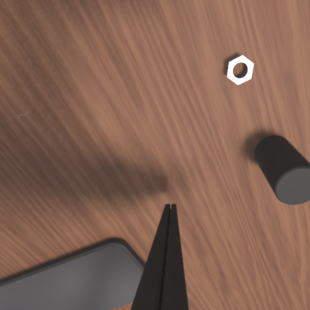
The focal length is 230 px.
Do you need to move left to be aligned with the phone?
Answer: Yep
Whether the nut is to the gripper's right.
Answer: Yep
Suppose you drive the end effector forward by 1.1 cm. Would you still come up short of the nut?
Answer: Yep
